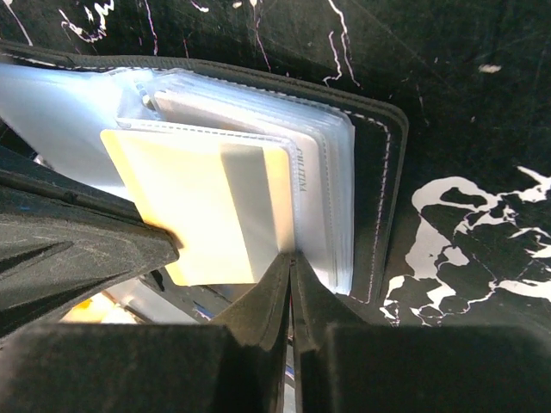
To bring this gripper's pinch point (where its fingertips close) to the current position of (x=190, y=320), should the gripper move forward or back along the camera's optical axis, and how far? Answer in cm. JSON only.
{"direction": "forward", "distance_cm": 32.0}

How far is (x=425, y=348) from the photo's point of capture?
0.032 metres

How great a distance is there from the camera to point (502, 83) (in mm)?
68

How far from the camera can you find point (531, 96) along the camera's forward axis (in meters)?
0.067

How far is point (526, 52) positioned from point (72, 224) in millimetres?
126

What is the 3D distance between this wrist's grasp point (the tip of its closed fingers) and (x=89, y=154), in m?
0.093

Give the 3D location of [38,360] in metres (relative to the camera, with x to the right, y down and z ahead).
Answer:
(-0.020, 0.013, 0.033)

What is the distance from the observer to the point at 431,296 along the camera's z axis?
0.131m

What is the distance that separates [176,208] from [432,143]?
8.3cm

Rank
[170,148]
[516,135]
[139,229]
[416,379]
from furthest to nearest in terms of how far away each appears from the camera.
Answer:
[139,229] → [170,148] → [516,135] → [416,379]

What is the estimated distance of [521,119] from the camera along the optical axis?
0.231ft

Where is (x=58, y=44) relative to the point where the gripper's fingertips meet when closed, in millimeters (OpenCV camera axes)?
(-96, -88, 10)

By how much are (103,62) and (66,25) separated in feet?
0.115

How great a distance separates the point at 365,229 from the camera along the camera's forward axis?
12.1cm

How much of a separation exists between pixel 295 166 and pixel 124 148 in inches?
1.96

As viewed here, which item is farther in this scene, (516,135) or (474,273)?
(474,273)

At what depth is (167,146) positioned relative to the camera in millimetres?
106

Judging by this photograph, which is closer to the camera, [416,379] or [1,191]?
[416,379]

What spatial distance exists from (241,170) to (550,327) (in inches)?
4.04

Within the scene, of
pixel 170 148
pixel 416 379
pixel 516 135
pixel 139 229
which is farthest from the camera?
pixel 139 229

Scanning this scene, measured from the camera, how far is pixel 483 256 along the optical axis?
4.02 inches

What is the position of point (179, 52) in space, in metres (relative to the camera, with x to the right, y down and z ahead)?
(-0.030, -0.048, 0.117)

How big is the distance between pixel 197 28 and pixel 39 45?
0.108 meters

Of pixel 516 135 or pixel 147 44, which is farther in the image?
pixel 147 44

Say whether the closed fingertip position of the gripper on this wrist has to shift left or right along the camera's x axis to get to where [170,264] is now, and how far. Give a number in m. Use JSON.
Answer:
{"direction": "left", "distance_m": 0.049}

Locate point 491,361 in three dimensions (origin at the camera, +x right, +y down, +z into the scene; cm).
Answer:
(1.8, 1.3, 3.1)

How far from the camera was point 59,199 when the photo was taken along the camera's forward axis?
12.7 cm
